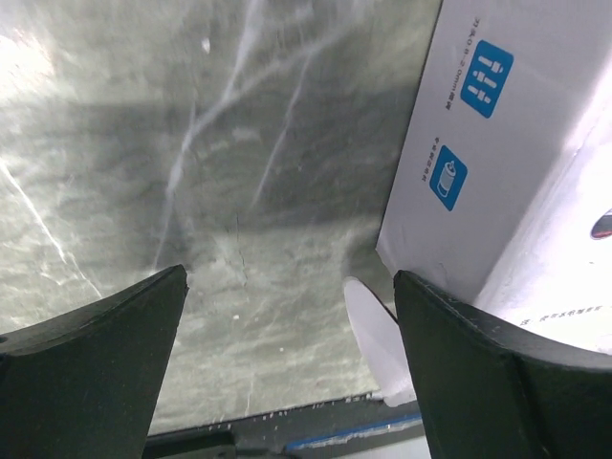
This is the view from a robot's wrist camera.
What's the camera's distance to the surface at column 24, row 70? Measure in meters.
It's about 0.098 m away.
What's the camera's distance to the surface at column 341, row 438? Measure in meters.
It's about 0.328 m away.
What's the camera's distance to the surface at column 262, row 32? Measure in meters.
It's about 0.105 m away.
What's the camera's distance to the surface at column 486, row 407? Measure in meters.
It's about 0.075 m away.
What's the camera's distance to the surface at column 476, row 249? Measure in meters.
It's about 0.110 m away.
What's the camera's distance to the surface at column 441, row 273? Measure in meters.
It's about 0.128 m away.
